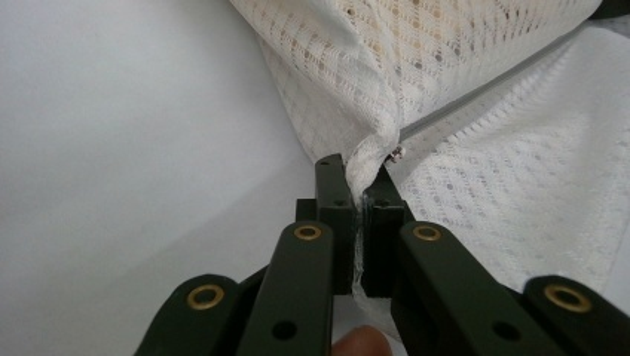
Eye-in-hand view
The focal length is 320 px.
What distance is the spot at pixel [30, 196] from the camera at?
3.8 in
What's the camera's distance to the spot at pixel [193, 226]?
4.0 in
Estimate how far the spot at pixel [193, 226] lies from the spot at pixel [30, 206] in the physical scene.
1.8 in
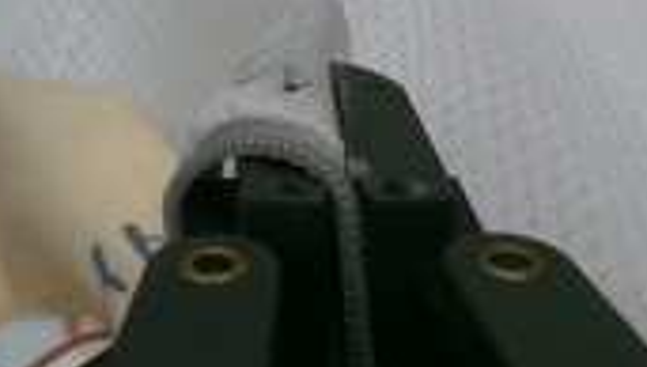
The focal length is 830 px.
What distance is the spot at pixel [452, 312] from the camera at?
2.8 in
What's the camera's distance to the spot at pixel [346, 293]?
3.3 in
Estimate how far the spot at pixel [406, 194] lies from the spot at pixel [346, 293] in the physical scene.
0.5 in
